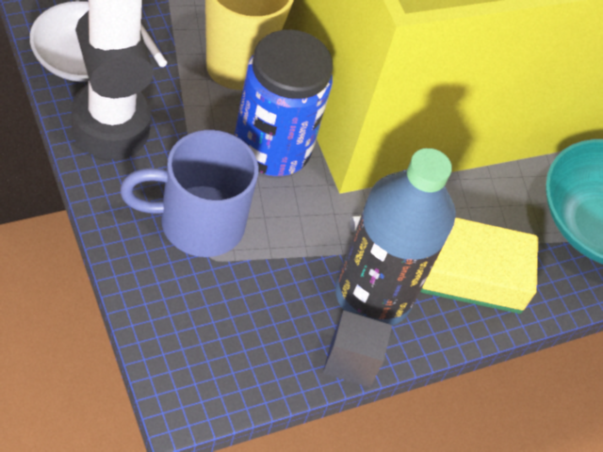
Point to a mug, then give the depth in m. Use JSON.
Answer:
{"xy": [206, 178], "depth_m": 0.979}

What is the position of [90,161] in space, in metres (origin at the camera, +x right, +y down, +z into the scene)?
(-0.187, -0.057, 0.988)

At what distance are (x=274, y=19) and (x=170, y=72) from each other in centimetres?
13.6

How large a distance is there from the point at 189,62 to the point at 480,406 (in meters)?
1.06

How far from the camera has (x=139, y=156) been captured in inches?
39.38

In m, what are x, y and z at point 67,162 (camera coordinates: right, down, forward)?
(-0.207, -0.056, 0.984)

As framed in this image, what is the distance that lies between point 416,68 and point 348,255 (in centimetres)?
16.2

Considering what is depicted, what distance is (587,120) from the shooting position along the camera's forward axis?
3.453 ft

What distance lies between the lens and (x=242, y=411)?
881 millimetres

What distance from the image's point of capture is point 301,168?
1.01 m

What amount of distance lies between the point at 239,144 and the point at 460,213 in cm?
22.9

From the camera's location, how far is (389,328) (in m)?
0.89

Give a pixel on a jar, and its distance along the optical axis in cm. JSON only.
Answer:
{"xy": [285, 100], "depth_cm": 92.4}

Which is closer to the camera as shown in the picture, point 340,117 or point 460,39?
point 460,39

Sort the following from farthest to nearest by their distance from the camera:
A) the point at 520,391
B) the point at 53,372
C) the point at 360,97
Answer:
the point at 520,391 > the point at 53,372 > the point at 360,97

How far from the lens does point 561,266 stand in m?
1.01

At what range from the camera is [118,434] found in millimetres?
1787

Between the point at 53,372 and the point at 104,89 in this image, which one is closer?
the point at 104,89

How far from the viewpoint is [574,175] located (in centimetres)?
105.3
